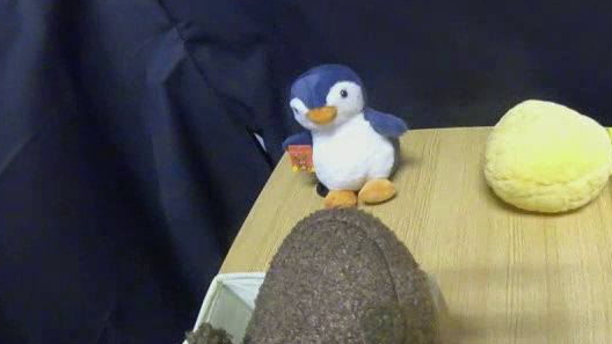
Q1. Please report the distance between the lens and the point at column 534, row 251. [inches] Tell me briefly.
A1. Estimated at 14.6 in.

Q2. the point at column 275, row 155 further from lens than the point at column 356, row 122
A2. yes

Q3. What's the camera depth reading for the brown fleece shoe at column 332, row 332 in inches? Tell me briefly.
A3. I'd say 4.7 in.

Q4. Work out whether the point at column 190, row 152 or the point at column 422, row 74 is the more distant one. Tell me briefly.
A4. The point at column 190, row 152, it's more distant.

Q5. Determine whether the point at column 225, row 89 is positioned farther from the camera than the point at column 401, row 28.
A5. yes

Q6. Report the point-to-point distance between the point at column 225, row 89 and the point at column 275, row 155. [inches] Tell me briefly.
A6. It's about 9.5 in.

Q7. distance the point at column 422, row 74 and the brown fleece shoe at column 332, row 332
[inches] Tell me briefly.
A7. 25.8 in

